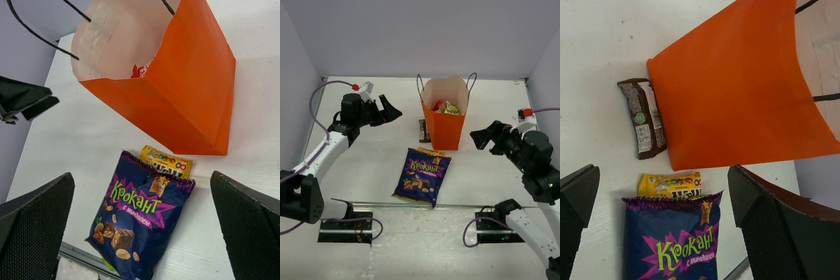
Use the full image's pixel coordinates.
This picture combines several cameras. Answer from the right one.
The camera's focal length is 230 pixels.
The camera sees the brown bar @ (643, 117) at a depth of 35.6 cm.
For the yellow pack @ (669, 185), the width is 3.6 cm.
Depth comparison of the purple bag @ (672, 245) and the yellow pack @ (669, 185): the farther is the yellow pack.
